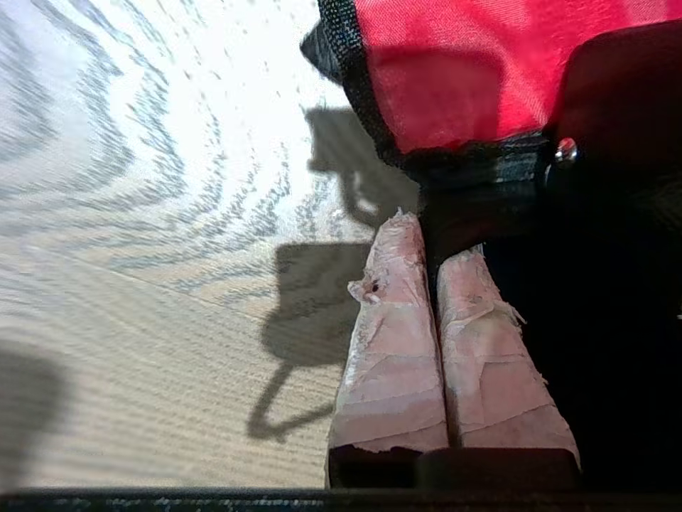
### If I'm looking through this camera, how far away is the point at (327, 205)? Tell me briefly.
The camera is 0.199 m from the point at (327, 205).

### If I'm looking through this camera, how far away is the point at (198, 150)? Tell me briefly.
The camera is 0.196 m from the point at (198, 150).

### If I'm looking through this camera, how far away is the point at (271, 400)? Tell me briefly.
The camera is 0.227 m from the point at (271, 400).

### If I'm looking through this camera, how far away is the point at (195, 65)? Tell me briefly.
The camera is 0.186 m from the point at (195, 65).

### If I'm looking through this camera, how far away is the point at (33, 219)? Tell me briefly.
The camera is 0.206 m from the point at (33, 219).

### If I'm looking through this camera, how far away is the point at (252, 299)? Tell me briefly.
The camera is 0.213 m from the point at (252, 299).

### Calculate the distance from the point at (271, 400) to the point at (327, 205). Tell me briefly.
About 0.101 m, straight-line.

